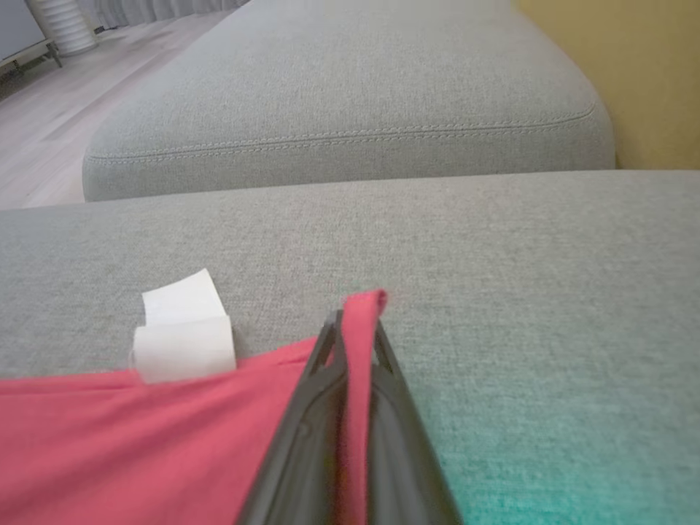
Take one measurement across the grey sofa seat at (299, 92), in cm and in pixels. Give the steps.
Physical size ≈ 47.7 cm
Edge pixels: (122, 103), (581, 75)
Size in the image = sqrt((581 - 122)^2 + (103 - 75)^2) = 460 px
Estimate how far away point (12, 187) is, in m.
1.102
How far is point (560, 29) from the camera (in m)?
0.461
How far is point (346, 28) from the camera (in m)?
0.422
